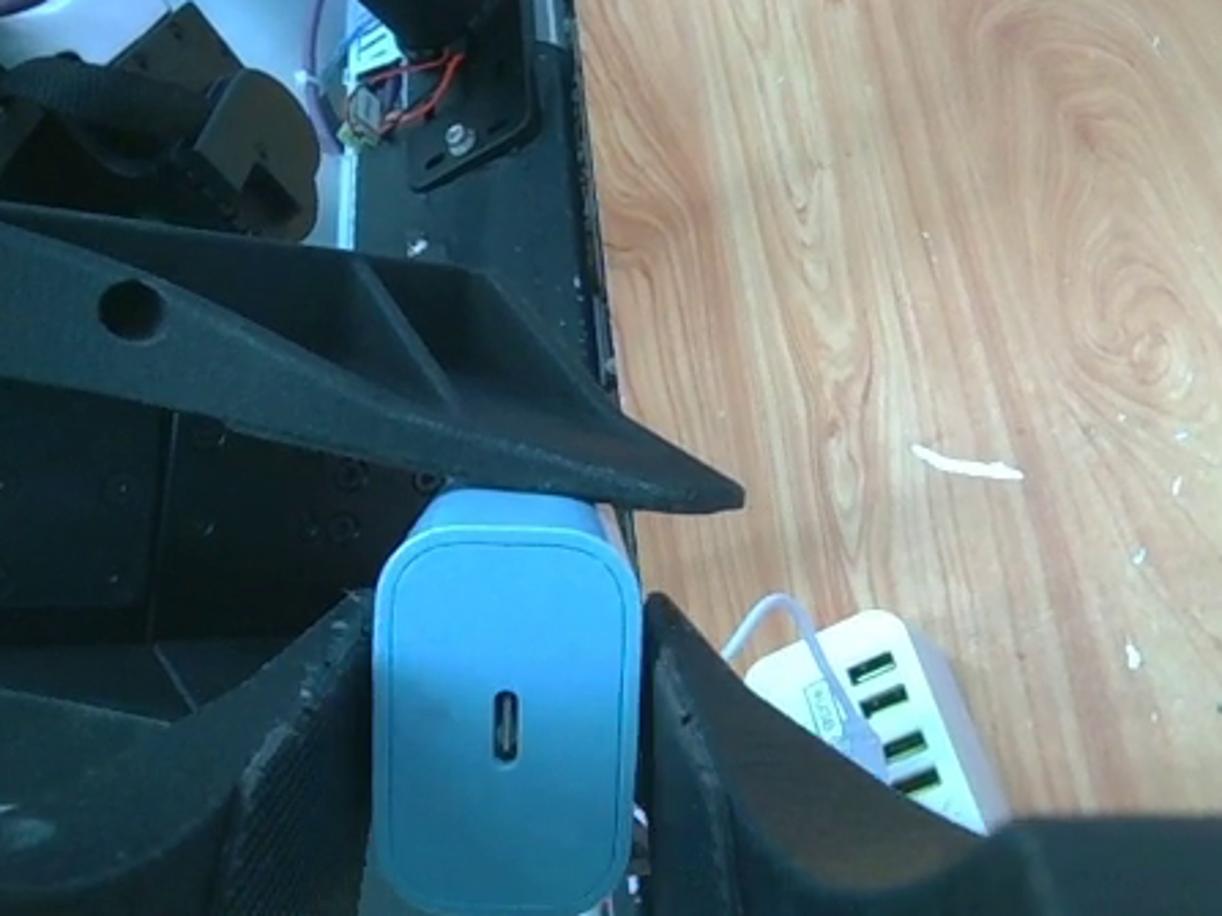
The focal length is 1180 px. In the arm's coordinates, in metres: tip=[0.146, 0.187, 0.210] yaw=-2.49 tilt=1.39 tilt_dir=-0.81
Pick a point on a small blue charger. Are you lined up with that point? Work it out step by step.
Small blue charger: at (507, 589)
Spot straight below the gripper: (960, 860)
Offset right in the image ~ 0.018 m (measured in the arm's xy plane; from this camera angle, the point appears left of the landing spot)
Offset up in the image ~ -0.008 m (measured in the arm's xy plane; from this camera angle, the point appears above the landing spot)
Image right, in the arm's axes = (cos(yaw), sin(yaw)) = (cos(-2.49), sin(-2.49)) = (-0.795, -0.606)
Image up, in the arm's axes = (-sin(yaw), cos(yaw)) = (0.606, -0.795)
Move = offset right * image right + offset up * image up = 0.018 * (-0.795, -0.606) + (-0.008) * (0.606, -0.795) = (-0.019, -0.005) m
New position = tip + move = (0.146, 0.187) + (-0.019, -0.005) = (0.127, 0.182) m
Distance to move = sqrt((-0.019)**2 + (-0.005)**2) = 0.01965 m
Lined up (within 0.02 m)? 0.01965 < 0.02, so yes
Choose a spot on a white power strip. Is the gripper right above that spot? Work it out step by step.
White power strip: at (895, 671)
Spot straight below the gripper: (960, 860)
Offset right in the image ~ -0.001 m
Offset up in the image ~ 0.042 m
Image right, in the arm's axes = (cos(yaw), sin(yaw)) = (cos(-2.49), sin(-2.49)) = (-0.795, -0.606)
Image up, in the arm's axes = (-sin(yaw), cos(yaw)) = (0.606, -0.795)
Move = offset right * image right + offset up * image up = -0.001 * (-0.795, -0.606) + 0.042 * (0.606, -0.795) = (0.026, -0.033) m
New position = tip + move = (0.146, 0.187) + (0.026, -0.033) = (0.172, 0.154) m
Distance to move = sqrt(0.026**2 + (-0.033)**2) = 0.042 m
Lined up (within 0.02 m)? 0.042 >= 0.02, so no
